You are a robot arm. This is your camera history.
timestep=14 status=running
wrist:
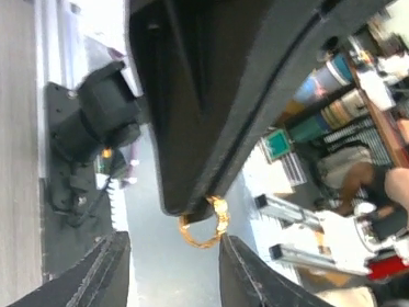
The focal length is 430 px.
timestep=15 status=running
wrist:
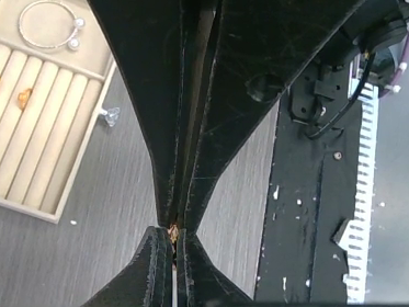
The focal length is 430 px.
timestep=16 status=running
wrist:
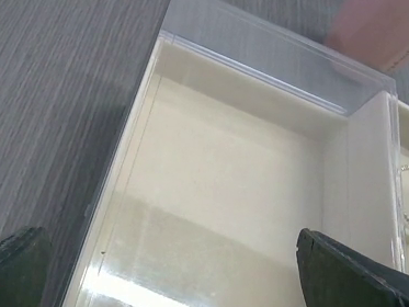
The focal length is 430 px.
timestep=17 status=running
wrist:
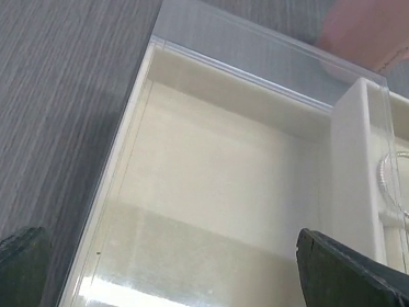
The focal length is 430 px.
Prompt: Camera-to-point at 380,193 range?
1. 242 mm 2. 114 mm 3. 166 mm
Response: 1.

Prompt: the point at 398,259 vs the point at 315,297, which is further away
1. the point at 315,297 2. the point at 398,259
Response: 2.

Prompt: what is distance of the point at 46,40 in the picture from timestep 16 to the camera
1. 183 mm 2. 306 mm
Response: 2.

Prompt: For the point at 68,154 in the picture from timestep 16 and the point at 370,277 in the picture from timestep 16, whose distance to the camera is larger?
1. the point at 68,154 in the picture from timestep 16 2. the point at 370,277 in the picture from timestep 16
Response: 1.

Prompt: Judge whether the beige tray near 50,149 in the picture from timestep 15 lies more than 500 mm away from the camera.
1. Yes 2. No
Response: 2.

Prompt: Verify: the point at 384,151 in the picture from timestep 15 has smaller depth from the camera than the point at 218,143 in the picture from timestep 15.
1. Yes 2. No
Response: 2.

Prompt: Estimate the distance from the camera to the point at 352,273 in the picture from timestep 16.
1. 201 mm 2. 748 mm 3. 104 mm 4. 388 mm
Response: 3.

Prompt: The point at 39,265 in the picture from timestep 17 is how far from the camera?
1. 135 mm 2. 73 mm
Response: 1.

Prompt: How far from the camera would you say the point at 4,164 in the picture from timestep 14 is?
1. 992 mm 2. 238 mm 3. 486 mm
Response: 3.

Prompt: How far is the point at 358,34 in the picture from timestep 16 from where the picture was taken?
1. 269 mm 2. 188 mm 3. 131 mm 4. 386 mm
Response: 4.

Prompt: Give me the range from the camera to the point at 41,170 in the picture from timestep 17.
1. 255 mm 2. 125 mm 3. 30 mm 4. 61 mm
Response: 1.

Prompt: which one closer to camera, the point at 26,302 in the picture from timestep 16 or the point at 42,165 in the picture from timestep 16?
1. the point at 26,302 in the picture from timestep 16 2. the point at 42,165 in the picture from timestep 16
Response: 1.

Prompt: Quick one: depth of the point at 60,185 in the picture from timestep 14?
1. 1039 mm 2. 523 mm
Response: 2.

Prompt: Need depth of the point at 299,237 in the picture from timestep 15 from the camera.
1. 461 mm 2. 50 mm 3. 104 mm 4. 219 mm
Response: 1.

